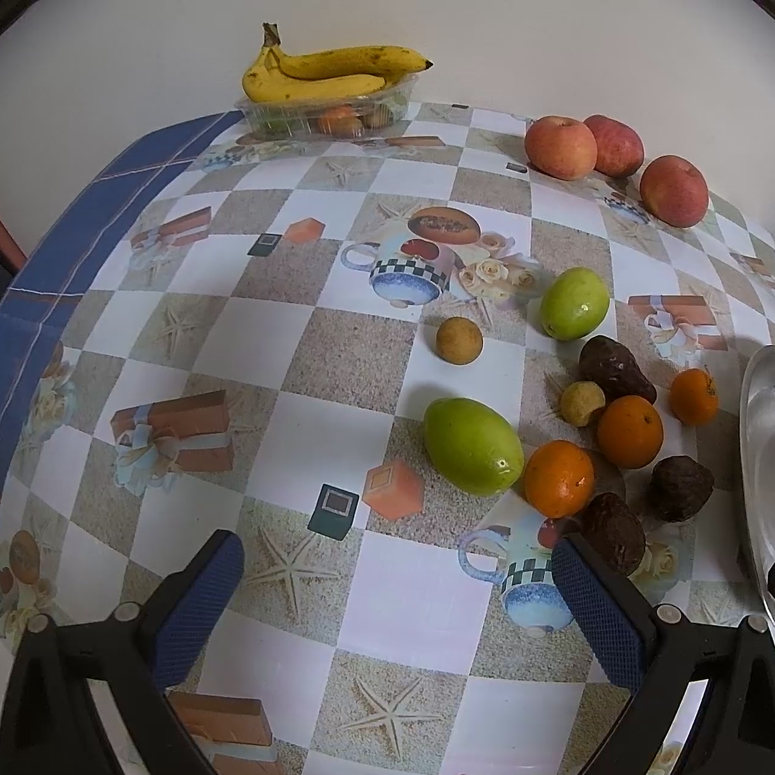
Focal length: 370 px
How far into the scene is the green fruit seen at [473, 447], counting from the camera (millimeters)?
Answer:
156 millimeters
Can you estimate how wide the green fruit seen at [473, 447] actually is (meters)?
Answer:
0.037 meters
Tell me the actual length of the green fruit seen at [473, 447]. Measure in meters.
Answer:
0.051 meters
